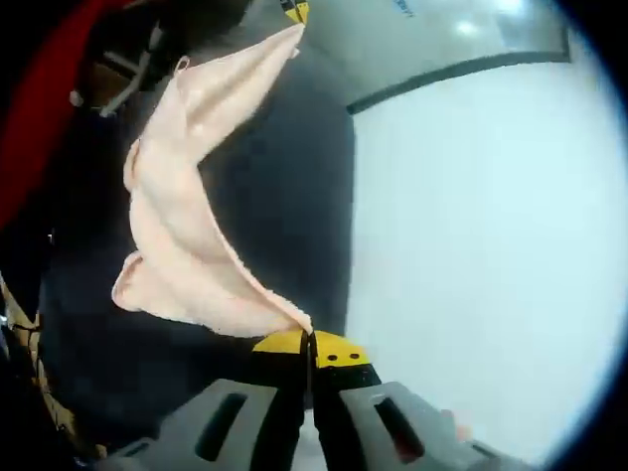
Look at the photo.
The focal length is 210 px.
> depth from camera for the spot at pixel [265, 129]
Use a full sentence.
From the viewpoint of this photo, the spot at pixel [265, 129] is 44.4 centimetres away.
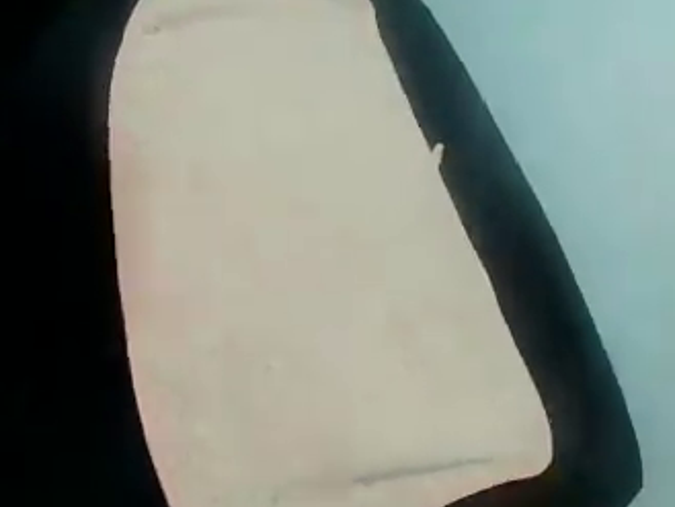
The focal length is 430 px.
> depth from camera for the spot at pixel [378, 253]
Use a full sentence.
From the viewpoint of this photo, the spot at pixel [378, 253] is 33.6 centimetres away.
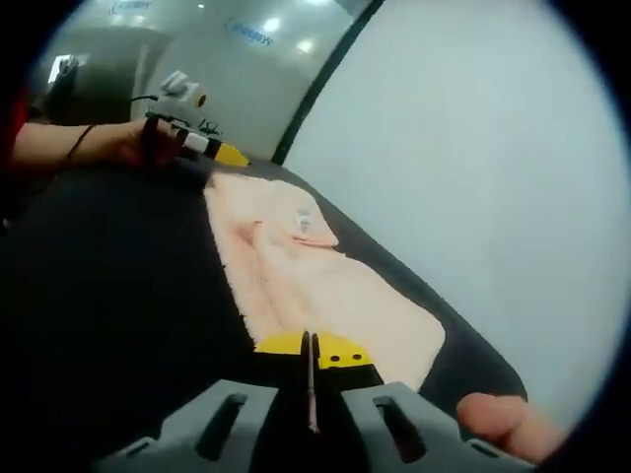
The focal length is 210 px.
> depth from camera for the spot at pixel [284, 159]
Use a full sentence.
From the viewpoint of this photo, the spot at pixel [284, 159] is 97.6 centimetres away.
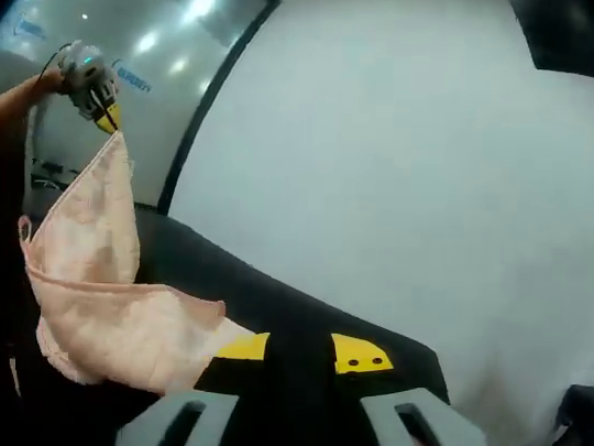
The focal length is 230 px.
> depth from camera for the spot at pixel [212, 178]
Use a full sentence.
From the viewpoint of this photo, the spot at pixel [212, 178] is 96.4 centimetres away.
